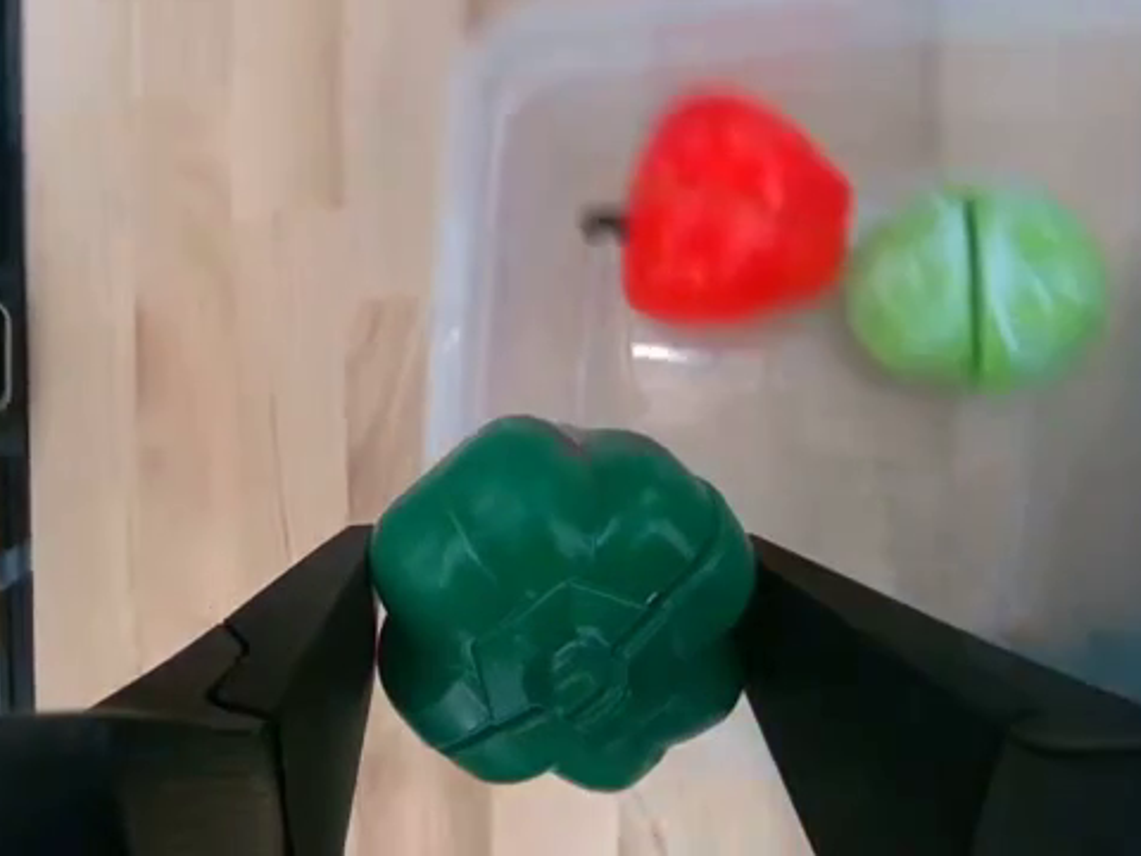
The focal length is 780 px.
Side to side, the width of the red toy fruit is about 2 inches.
The segment joining the green toy pepper @ (564, 555) and the red toy fruit @ (740, 189) has a length of 5 inches.
Seen from the camera, the red toy fruit lies at a depth of 7 inches.
